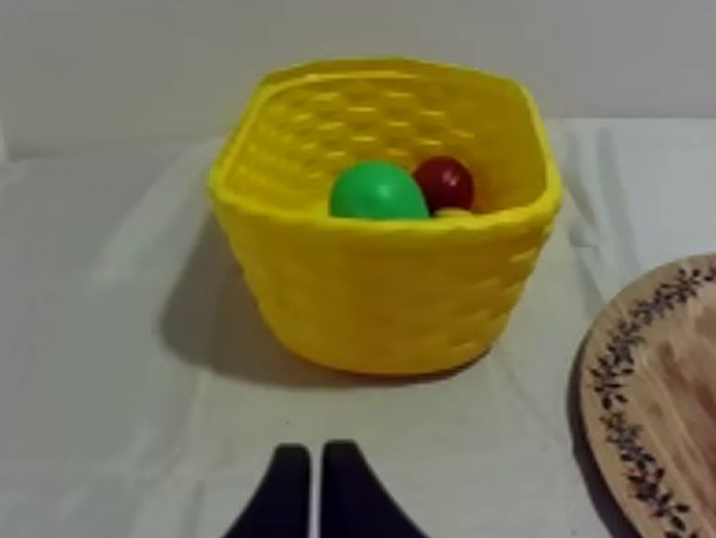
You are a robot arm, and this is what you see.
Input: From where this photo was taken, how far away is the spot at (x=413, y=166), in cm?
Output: 56.3cm from the camera.
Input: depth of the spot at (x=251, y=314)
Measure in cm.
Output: I'd say 46.2cm.
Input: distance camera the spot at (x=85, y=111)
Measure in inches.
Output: 27.4in.
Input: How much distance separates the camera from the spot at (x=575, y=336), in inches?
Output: Roughly 16.8in.
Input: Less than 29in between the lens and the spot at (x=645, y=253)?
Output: Yes
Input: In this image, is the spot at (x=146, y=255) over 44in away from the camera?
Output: No
